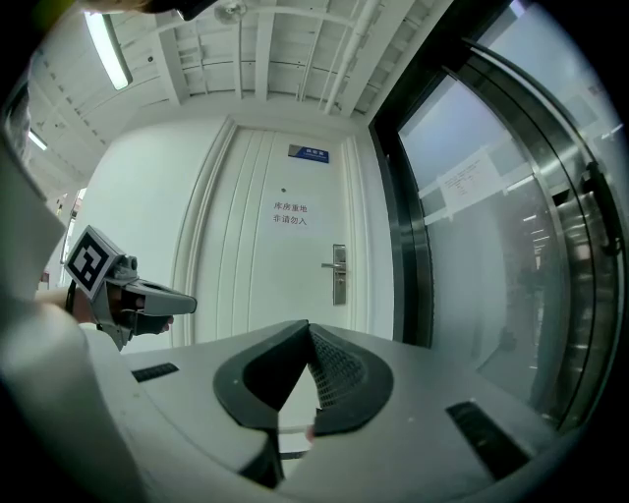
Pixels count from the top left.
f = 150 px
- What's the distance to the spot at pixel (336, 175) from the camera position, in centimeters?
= 92.0
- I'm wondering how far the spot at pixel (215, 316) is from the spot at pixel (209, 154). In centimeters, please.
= 91.9
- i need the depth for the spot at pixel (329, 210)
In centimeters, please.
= 85.4
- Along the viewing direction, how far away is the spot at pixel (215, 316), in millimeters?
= 607
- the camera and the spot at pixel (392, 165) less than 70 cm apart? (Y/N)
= N
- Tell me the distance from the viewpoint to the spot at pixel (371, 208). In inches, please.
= 34.5
